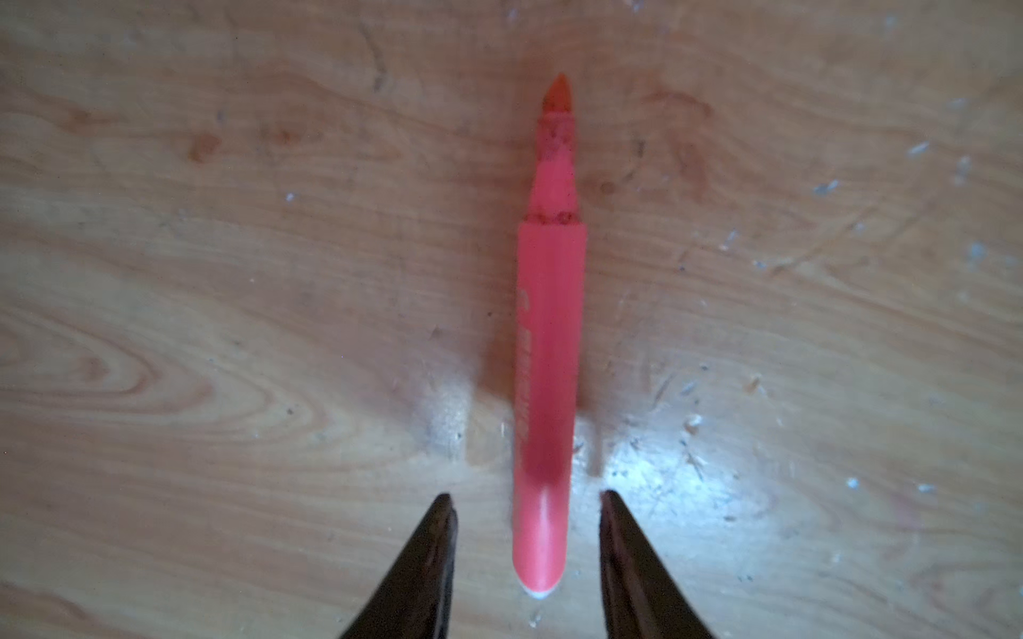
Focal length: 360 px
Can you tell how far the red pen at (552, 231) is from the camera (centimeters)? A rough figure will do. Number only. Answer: 7
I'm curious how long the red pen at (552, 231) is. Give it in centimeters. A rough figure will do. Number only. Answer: 12
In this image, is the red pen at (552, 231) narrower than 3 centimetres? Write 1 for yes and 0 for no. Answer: 1
